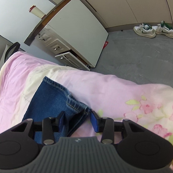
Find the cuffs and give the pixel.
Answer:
[71,98]

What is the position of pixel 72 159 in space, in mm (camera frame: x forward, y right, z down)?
(40, -6, 37)

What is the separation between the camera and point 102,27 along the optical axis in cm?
110.4

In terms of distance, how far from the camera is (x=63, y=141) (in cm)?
5.4

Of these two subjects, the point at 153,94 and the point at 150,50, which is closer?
the point at 153,94

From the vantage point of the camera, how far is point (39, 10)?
67.5cm

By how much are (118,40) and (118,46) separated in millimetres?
107

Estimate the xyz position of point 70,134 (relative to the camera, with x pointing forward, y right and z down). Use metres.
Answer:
(0.137, -0.023, 0.074)

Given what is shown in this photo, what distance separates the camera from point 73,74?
0.284 meters

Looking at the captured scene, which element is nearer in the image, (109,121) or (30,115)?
(109,121)

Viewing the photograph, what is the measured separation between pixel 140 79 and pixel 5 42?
1.291 meters

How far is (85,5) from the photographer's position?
2.960ft

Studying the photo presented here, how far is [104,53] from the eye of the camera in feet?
3.615

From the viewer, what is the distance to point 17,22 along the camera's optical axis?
780 mm

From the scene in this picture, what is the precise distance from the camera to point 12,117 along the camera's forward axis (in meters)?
0.372

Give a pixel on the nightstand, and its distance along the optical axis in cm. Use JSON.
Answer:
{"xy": [74, 33], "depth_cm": 84.2}

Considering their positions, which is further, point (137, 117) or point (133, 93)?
point (133, 93)

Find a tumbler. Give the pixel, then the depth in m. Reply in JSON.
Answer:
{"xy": [36, 11], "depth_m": 0.663}

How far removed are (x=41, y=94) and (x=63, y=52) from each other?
0.876 m

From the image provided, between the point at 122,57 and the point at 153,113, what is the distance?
916 mm
